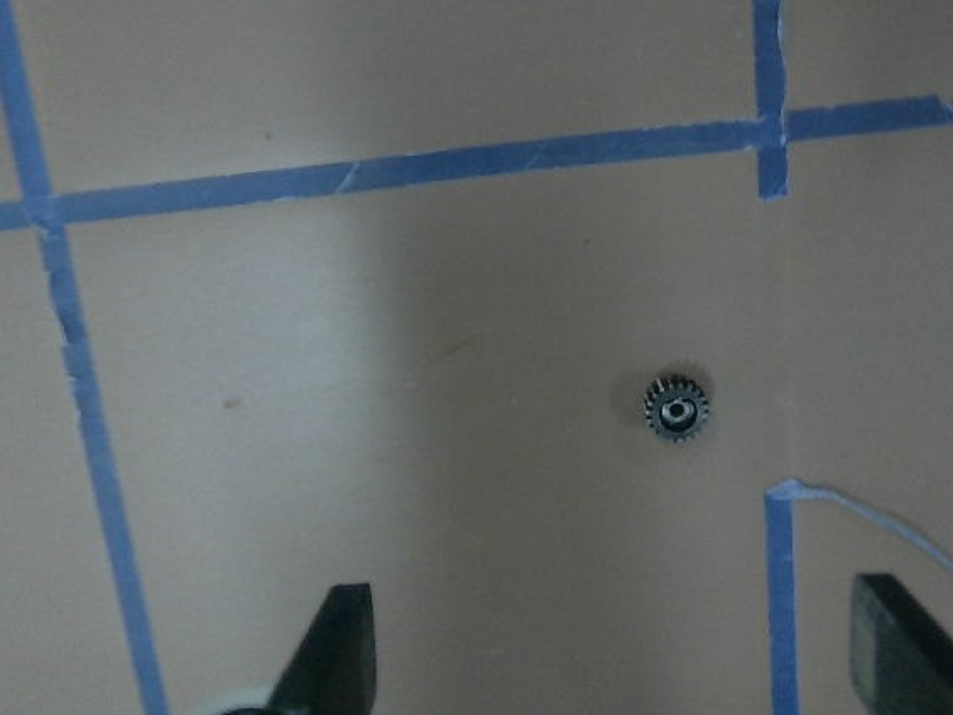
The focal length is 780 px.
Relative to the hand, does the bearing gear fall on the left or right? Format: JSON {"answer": "right"}
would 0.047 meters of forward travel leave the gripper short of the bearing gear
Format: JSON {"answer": true}
